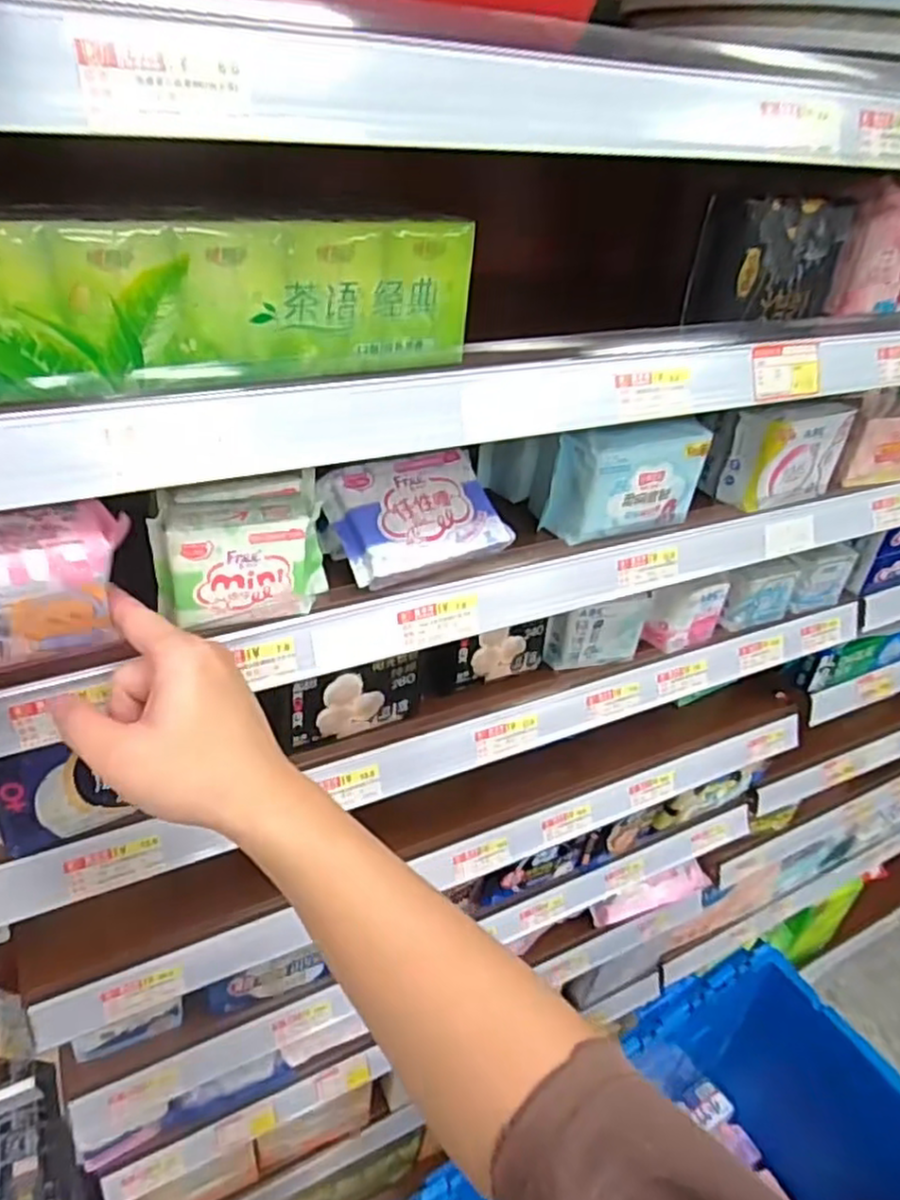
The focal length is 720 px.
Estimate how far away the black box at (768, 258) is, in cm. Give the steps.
Edges: (682, 321), (854, 204)
True span ≈ 14.7 cm
Span in the image = √((854 − 682)² + (321 − 204)²) = 208 px
Distance = focal length × true span ÷ span in the image = 720 × 14.7 ÷ 208 = 50.9 cm
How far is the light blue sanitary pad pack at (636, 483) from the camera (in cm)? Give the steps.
Edges: (539, 529), (711, 432)
True span ≈ 15.7 cm
Span in the image = √((711 − 539)² + (529 − 432)²) = 197 px
Distance = focal length × true span ÷ span in the image = 720 × 15.7 ÷ 197 = 57.4 cm
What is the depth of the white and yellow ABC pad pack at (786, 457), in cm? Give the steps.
Edges: (715, 499), (857, 410)
True span ≈ 15.1 cm
Span in the image = √((857 − 715)² + (499 − 410)²) = 168 px
Distance = focal length × true span ÷ span in the image = 720 × 15.1 ÷ 168 = 64.7 cm
